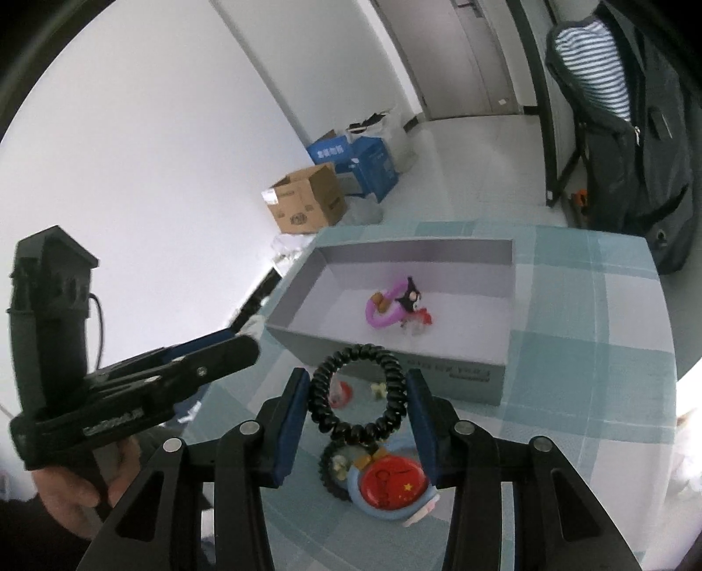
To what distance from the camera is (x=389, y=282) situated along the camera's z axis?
25.7 centimetres

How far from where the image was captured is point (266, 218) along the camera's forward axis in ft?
3.546

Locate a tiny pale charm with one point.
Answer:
[378,389]

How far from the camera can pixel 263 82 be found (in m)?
0.857

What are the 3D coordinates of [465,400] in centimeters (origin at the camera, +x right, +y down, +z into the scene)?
(7.3, 6.5, 16.7)

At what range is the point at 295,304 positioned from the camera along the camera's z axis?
0.240 m

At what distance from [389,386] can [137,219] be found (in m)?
1.018

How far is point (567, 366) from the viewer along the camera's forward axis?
145mm

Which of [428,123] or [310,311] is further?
[428,123]

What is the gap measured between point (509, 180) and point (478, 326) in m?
1.128

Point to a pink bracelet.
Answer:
(386, 308)

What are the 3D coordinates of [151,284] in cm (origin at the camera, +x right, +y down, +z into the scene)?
(-74.7, -7.4, 76.4)

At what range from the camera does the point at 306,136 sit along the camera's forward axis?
116.4 centimetres

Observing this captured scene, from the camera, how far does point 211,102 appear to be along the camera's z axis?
733 mm

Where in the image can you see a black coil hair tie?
[356,391]

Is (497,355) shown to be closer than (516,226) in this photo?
Yes

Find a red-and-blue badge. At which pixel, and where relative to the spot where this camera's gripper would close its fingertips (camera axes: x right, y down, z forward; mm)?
(395, 483), offset (22, 73, 10)

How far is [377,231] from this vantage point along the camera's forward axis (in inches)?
13.59

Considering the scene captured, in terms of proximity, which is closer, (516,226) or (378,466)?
(378,466)

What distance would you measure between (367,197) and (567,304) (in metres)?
1.198

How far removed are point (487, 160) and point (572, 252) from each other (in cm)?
128.0
